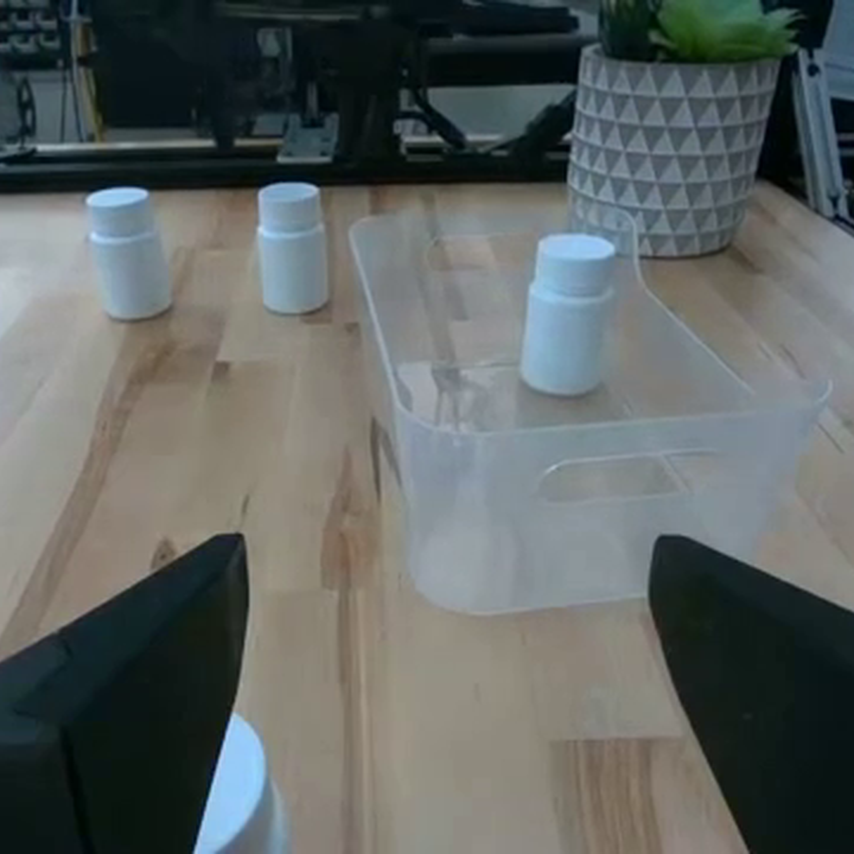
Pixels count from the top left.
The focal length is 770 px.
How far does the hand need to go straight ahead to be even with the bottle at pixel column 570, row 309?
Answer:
28.1 cm
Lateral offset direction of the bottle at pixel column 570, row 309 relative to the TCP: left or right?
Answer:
right
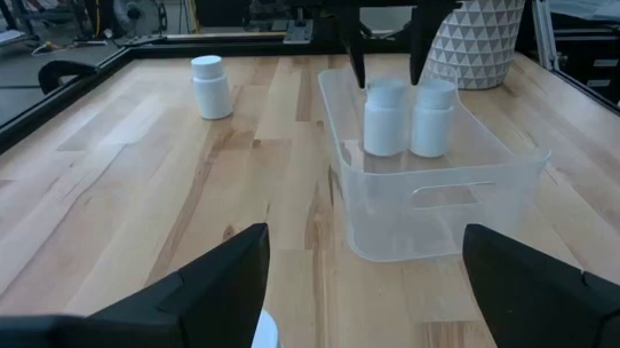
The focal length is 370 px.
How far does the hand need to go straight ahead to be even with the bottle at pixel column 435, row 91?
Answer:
26.4 cm
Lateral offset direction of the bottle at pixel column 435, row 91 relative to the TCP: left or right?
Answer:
right
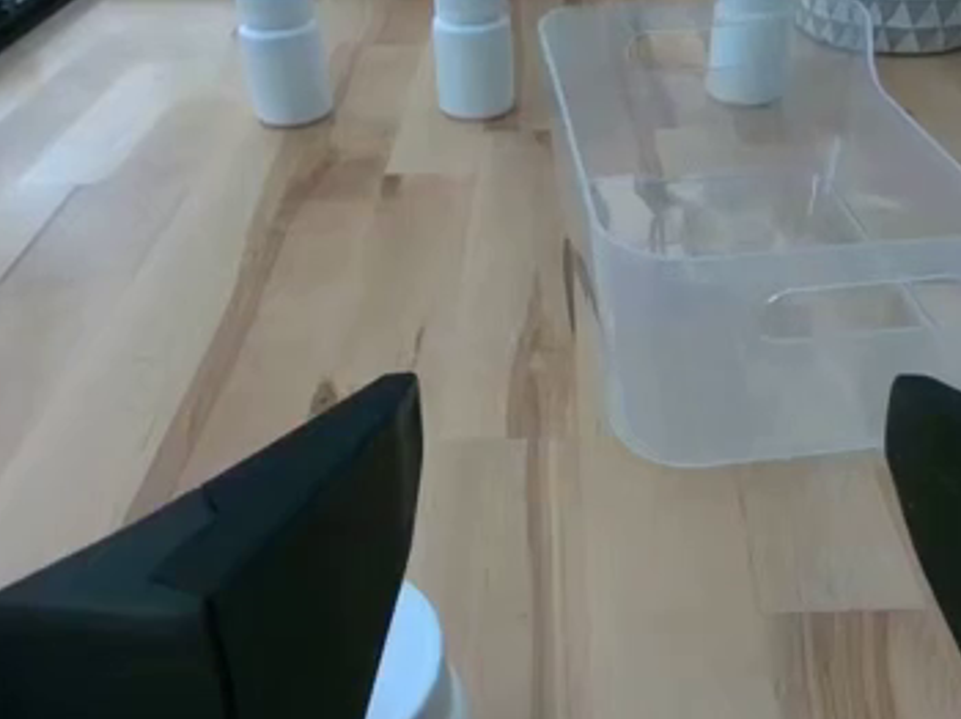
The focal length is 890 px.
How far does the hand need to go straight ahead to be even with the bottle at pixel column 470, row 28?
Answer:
38.9 cm
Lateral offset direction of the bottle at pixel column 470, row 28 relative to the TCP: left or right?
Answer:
left
